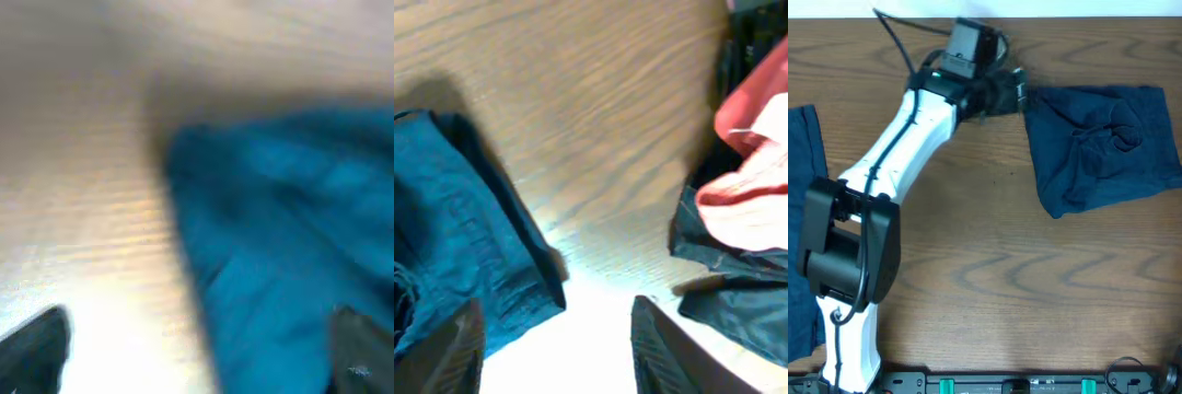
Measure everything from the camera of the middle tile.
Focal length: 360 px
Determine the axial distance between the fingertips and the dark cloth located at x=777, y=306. 17.9 centimetres or so.
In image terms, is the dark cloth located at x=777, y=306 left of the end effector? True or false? false
